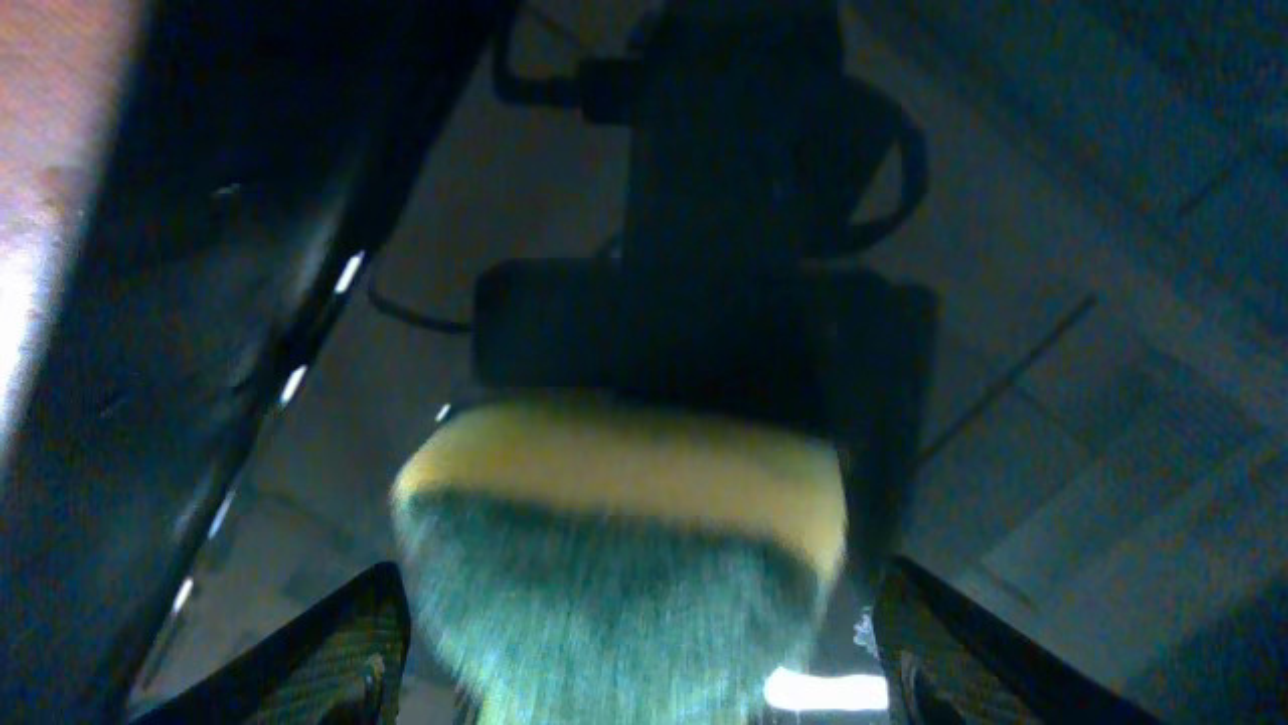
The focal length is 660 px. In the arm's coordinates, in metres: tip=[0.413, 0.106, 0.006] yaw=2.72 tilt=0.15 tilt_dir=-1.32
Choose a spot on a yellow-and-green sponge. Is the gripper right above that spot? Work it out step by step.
Yellow-and-green sponge: at (626, 528)
Going straight down, the gripper lands at: (646, 548)
Error right in the image ≈ 0.000 m
Error up in the image ≈ 0.017 m
Image right, in the arm's axes = (cos(yaw), sin(yaw)) = (cos(2.72), sin(2.72)) = (-0.912, 0.409)
Image up, in the arm's axes = (-sin(yaw), cos(yaw)) = (-0.409, -0.912)
Move = error right · image right + error up · image up = 0.000 · (-0.912, 0.409) + 0.017 · (-0.409, -0.912) = (-0.007, -0.016) m
Goal = tip + move = (0.413, 0.106) + (-0.007, -0.016) = (0.406, 0.090) m
Distance to move = √((-0.007)² + (-0.016)²) = 0.017 m
Lined up (within 0.02 m)? 0.017 < 0.02, so yes
